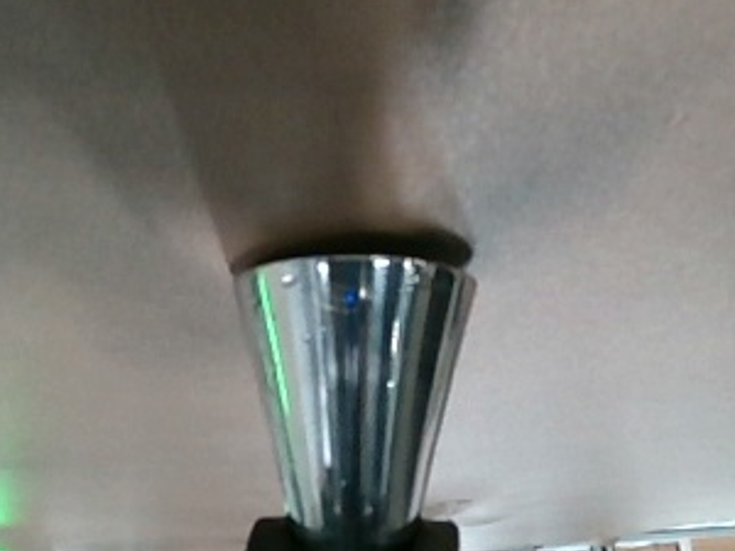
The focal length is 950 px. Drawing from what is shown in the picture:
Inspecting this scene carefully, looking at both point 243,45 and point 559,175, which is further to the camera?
point 559,175

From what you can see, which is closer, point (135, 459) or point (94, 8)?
point (94, 8)

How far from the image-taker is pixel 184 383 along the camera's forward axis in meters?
0.243

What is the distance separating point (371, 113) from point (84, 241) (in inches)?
2.23

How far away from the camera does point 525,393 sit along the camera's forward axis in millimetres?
283

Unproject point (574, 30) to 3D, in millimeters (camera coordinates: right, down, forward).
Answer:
(21, -25, 95)

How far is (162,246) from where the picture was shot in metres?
0.149

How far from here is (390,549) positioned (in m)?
0.147

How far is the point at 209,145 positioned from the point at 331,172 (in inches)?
0.68

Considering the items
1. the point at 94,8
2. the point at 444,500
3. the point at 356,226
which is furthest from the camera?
the point at 444,500

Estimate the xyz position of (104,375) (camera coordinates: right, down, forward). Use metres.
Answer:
(-0.063, 0.024, 0.233)

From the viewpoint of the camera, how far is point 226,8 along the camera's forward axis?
8.9 centimetres

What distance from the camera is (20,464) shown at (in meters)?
0.366

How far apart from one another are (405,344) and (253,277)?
0.025m

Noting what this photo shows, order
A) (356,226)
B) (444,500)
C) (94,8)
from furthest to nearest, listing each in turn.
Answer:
(444,500), (356,226), (94,8)

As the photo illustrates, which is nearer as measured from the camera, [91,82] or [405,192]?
[91,82]

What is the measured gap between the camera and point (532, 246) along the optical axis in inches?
6.17

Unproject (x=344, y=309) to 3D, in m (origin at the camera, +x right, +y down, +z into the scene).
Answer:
(-0.003, 0.005, 0.142)

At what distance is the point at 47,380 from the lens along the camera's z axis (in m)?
0.233

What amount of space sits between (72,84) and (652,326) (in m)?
0.150

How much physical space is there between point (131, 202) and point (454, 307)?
0.052 meters

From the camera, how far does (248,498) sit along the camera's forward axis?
55.6 cm
